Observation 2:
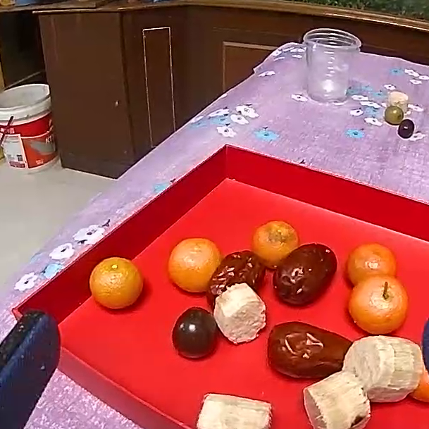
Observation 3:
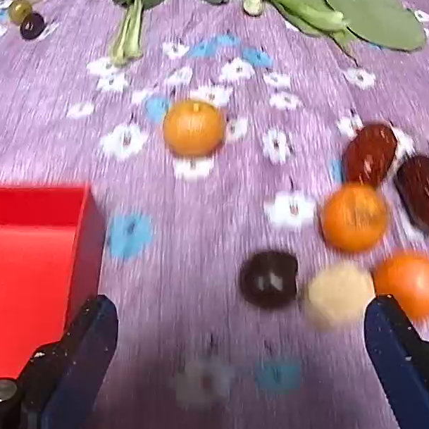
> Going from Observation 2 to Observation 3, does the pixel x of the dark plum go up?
Yes
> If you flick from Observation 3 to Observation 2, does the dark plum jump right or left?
Left
